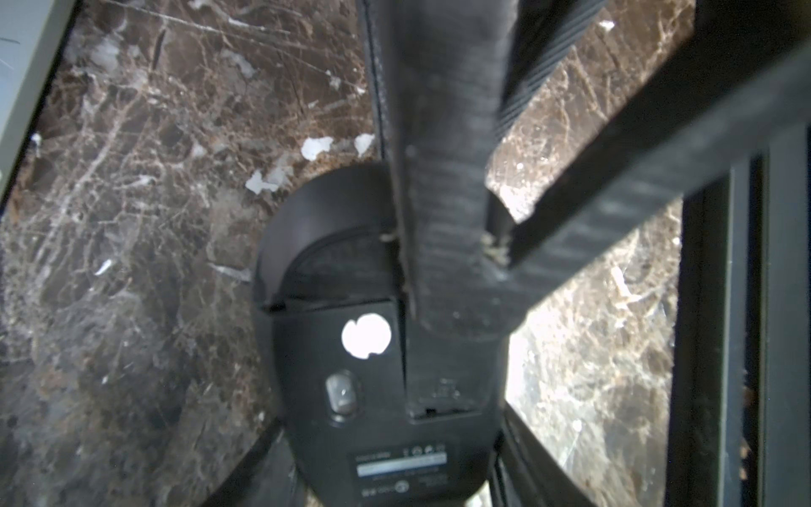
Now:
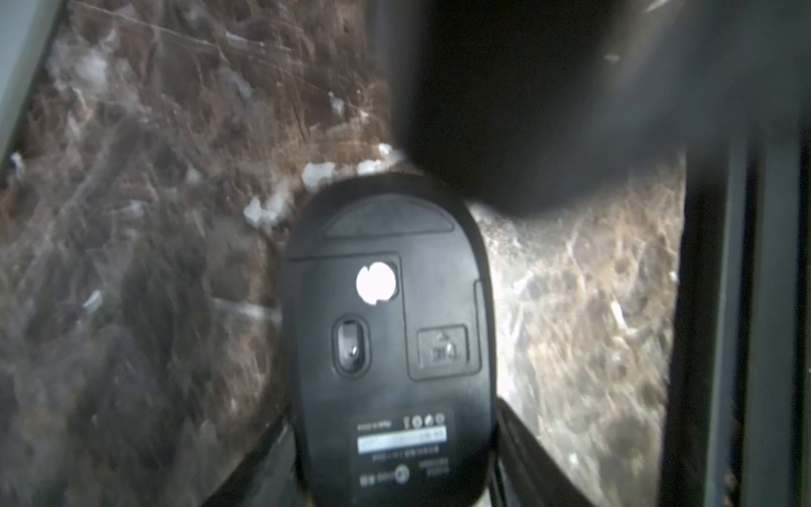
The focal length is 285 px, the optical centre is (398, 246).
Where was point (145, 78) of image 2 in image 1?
[154, 62]
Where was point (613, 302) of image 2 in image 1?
[615, 268]
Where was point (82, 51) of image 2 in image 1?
[96, 40]
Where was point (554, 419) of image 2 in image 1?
[557, 386]
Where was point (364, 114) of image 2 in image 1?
[360, 91]
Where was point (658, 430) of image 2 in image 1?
[666, 397]
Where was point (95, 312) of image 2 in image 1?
[106, 280]
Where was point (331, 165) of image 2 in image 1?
[329, 139]
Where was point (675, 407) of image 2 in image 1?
[684, 377]
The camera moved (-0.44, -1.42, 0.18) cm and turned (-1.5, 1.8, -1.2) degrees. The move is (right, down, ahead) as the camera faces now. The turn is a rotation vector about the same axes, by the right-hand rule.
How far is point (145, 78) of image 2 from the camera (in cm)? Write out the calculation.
In image 1: (154, 62)
Lens distortion: small, but non-square pixels can throw off triangulation
Estimated depth: about 10.5 cm
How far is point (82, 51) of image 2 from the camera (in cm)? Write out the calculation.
In image 1: (96, 40)
Lens distortion: small, but non-square pixels can throw off triangulation
Estimated depth: about 10.3 cm
